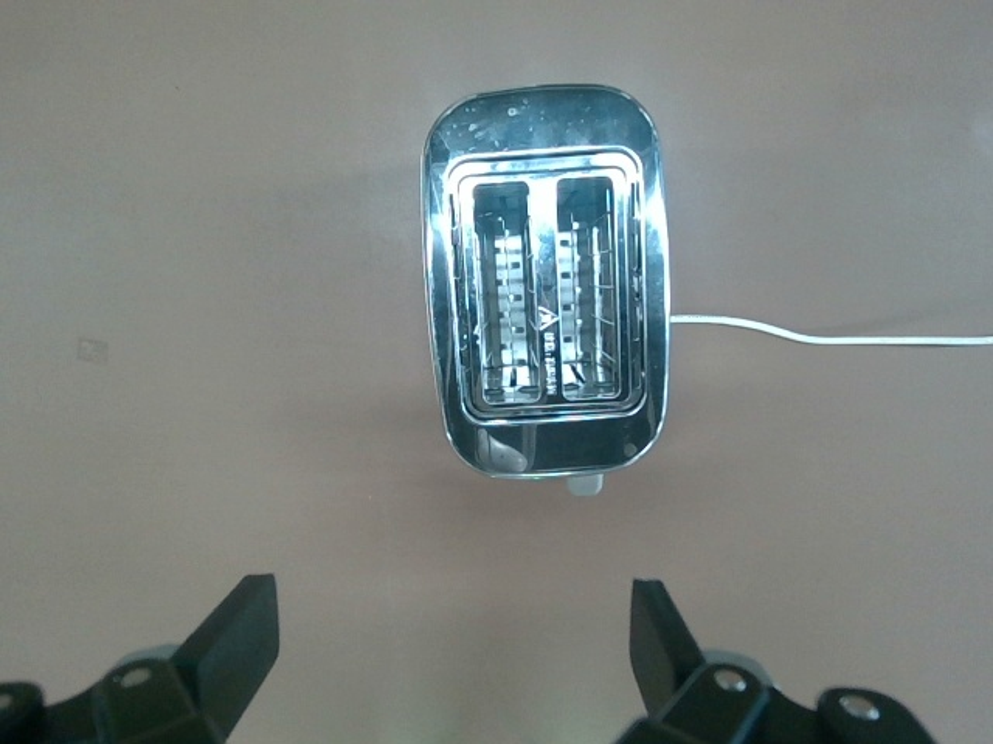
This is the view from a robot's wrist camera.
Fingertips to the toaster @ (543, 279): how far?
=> The toaster @ (543, 279) is 263 millimeters away.
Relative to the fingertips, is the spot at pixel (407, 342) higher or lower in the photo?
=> The spot at pixel (407, 342) is higher in the photo.
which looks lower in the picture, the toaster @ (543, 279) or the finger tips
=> In the picture, the finger tips appear lower than the toaster @ (543, 279).
